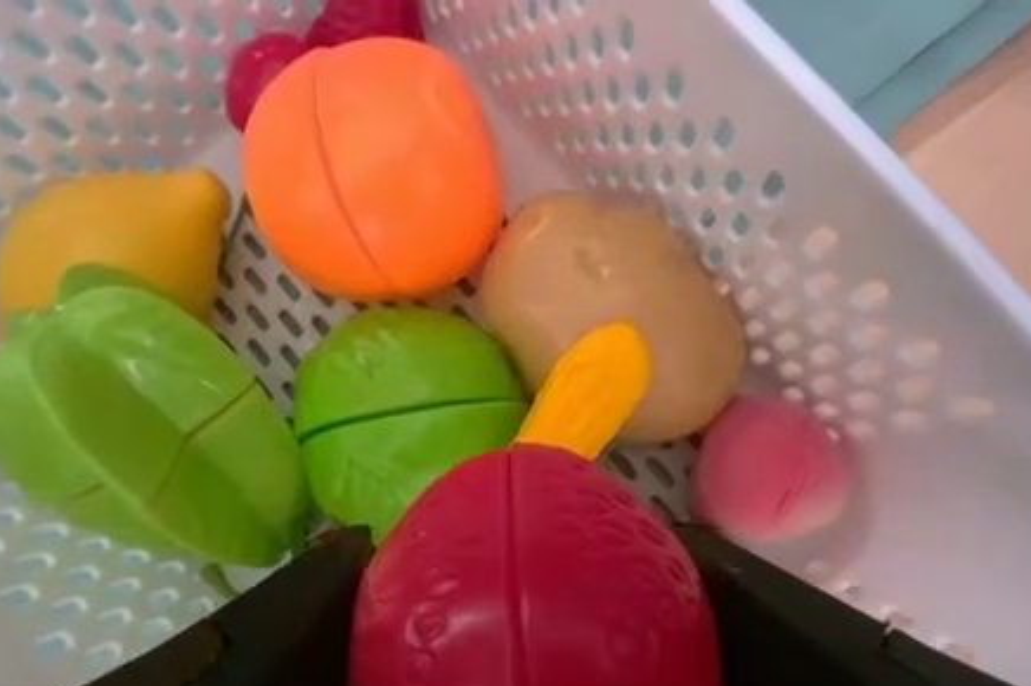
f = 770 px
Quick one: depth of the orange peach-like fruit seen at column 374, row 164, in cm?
13.8 centimetres
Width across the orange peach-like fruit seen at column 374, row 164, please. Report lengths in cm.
4.9 centimetres
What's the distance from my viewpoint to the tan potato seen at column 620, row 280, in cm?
14.3 centimetres
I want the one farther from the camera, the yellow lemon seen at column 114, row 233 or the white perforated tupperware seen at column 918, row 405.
the yellow lemon
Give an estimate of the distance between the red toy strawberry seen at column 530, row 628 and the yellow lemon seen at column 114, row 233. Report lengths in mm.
128 millimetres
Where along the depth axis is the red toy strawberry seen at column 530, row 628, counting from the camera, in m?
0.074 metres
